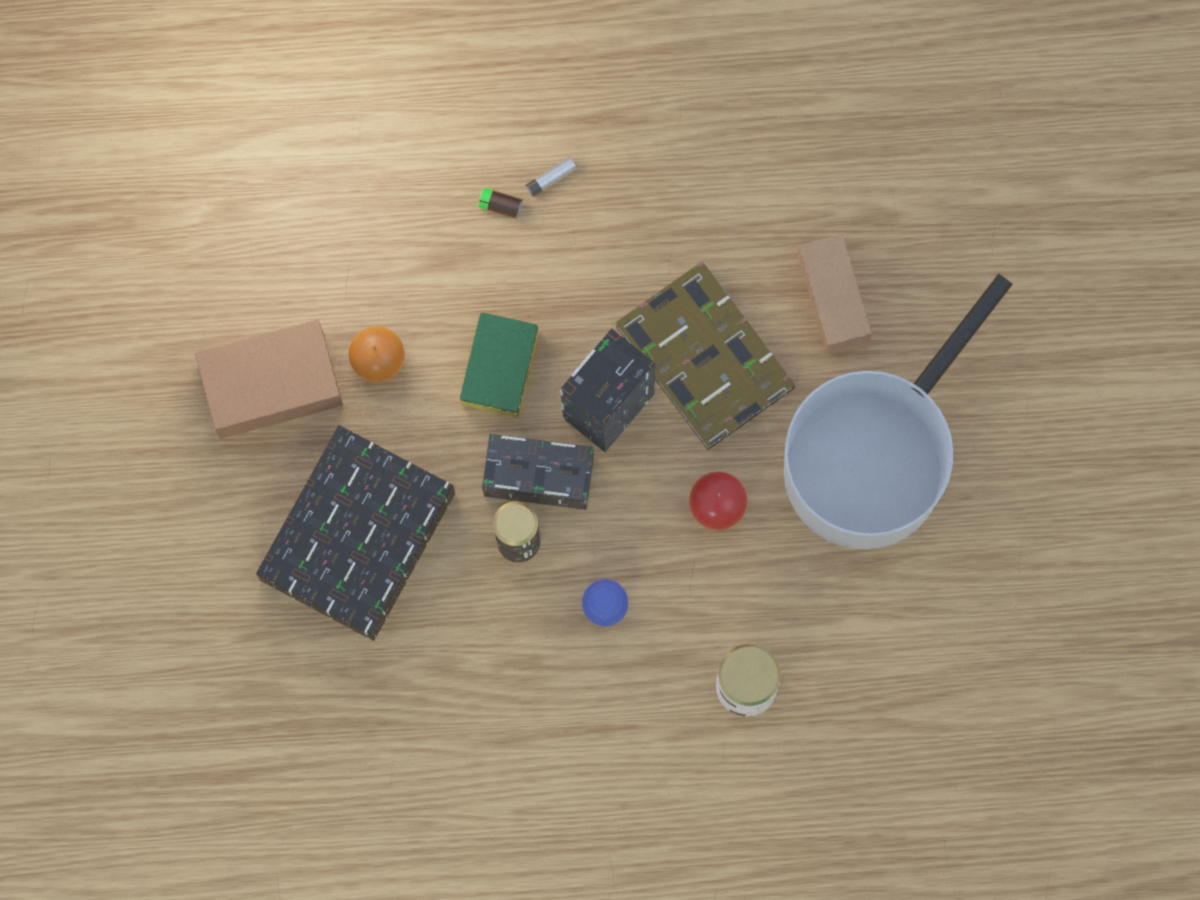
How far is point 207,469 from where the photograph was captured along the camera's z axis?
4.440 metres

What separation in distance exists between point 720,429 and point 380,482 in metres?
0.419

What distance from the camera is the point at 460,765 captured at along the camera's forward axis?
4.368 metres

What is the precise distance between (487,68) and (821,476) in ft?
2.172

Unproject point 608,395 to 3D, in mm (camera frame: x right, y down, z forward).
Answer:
(10, -64, 4270)

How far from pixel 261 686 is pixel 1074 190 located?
46.14 inches

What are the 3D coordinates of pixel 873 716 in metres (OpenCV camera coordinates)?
(0.329, 0.321, 4.375)

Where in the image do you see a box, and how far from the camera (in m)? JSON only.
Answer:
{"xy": [356, 532], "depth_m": 4.363}

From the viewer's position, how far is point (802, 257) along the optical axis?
14.563 ft

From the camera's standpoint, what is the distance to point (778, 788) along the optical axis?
171.64 inches

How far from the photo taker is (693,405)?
14.526ft

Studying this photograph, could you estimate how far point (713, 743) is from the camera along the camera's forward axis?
14.339ft

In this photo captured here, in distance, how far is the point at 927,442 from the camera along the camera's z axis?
4435mm

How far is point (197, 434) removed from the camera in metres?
4.448

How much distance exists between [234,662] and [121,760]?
0.587 feet
